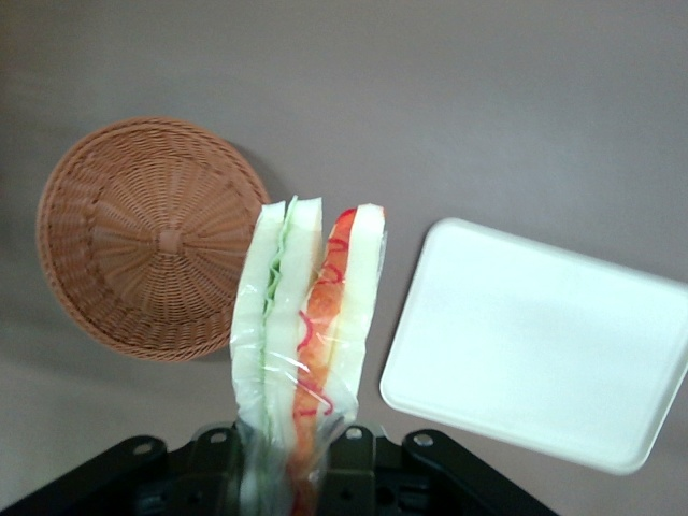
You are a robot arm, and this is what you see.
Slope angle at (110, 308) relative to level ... 55°
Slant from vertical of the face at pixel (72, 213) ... 33°
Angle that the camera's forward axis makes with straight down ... 8°
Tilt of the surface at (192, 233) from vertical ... 89°
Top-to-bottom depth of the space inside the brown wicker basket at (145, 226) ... 4.3 centimeters
